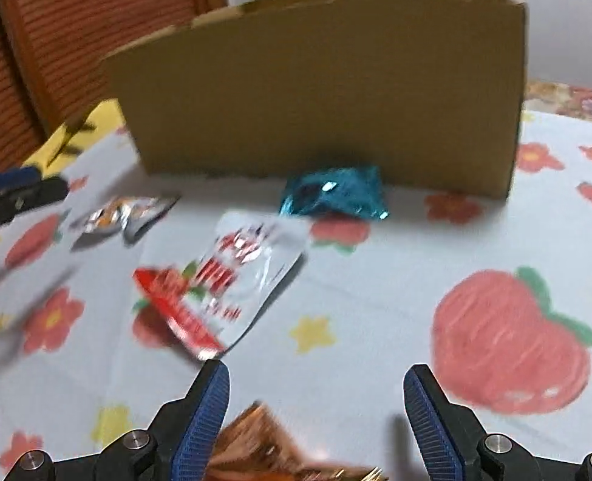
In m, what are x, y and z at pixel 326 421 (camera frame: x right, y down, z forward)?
(0.011, 0.068, 0.129)

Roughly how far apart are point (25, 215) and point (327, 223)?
350 mm

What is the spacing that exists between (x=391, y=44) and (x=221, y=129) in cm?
13.6

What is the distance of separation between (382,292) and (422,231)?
0.051 m

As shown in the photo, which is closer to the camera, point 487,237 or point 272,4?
point 487,237

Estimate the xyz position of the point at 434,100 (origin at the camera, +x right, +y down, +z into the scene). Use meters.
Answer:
(0.075, -0.078, 0.186)

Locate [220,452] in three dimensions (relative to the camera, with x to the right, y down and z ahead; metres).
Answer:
(-0.028, 0.076, 0.117)

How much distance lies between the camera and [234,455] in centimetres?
11.5

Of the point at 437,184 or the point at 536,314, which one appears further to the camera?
the point at 437,184

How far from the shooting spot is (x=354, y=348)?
152mm

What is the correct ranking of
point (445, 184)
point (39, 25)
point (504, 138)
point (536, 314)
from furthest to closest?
point (39, 25)
point (445, 184)
point (504, 138)
point (536, 314)

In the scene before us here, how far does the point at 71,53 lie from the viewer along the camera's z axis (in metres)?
0.731

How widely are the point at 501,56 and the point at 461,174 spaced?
0.079 metres

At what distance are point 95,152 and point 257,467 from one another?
456 millimetres

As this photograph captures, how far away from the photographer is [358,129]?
0.718 feet

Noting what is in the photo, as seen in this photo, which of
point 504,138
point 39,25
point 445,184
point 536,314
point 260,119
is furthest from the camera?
point 39,25

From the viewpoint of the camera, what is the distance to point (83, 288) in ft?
0.722

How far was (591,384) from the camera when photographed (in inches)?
4.30

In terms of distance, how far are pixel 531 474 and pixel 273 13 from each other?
8.94 inches

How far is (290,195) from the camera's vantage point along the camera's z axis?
23.6 cm

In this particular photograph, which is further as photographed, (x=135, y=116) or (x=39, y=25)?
(x=39, y=25)

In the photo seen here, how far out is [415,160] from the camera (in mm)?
218

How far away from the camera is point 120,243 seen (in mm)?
251
